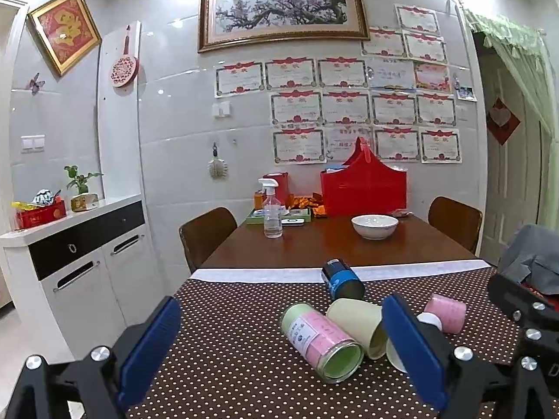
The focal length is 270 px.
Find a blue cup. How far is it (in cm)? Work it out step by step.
Location: (342, 279)
Edge pixels: (327, 287), (357, 275)
Span in pixels = √((357 - 327)² + (287 - 275)²) = 32 px
Physical span ≈ 6.6 cm
Depth = focal length × physical span / span in pixels = 270 × 6.6 / 32 = 55.7 cm
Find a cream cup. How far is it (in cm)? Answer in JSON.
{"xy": [360, 325], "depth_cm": 35.8}
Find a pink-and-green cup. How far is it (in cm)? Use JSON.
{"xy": [321, 340], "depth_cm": 33.3}
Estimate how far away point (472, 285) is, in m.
0.51
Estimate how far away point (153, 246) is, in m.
1.67
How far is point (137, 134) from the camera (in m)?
1.48
